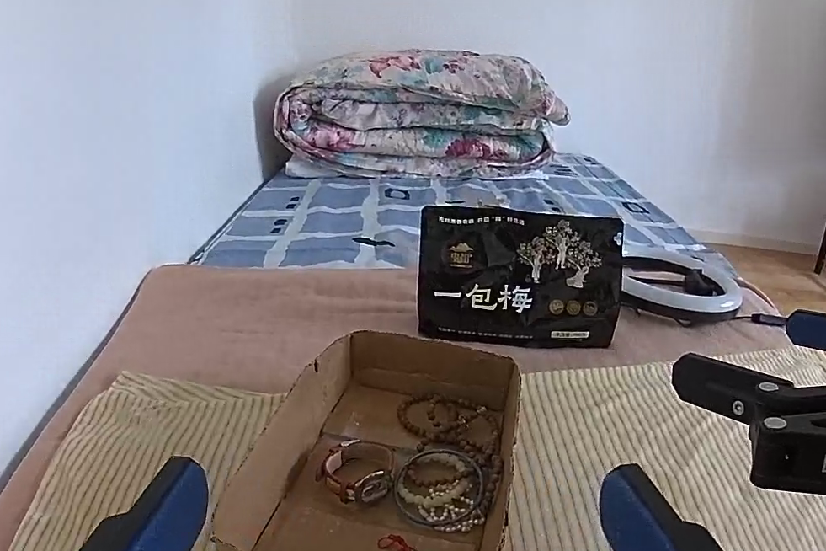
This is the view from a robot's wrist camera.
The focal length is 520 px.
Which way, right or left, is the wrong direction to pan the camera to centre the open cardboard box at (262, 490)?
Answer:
Right
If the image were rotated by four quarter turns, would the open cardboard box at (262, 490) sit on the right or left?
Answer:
Left
